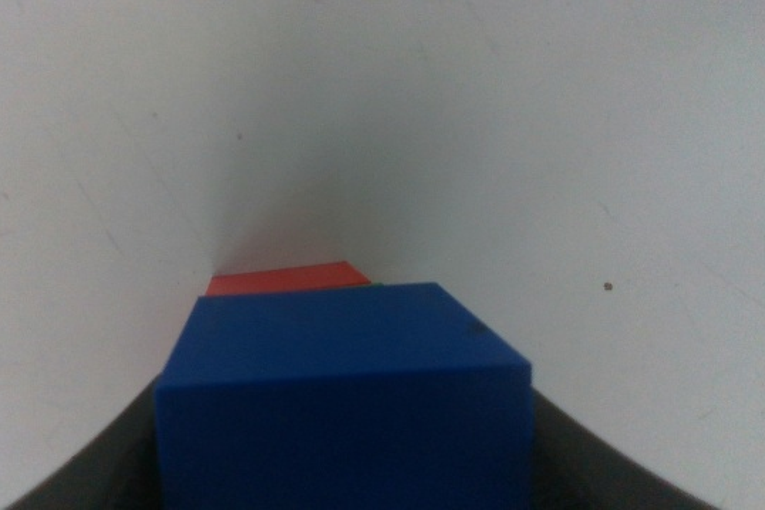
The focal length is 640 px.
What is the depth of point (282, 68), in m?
0.223
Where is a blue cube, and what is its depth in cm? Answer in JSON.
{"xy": [346, 401], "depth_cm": 9.3}
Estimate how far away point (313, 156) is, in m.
0.228
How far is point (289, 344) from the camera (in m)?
0.107
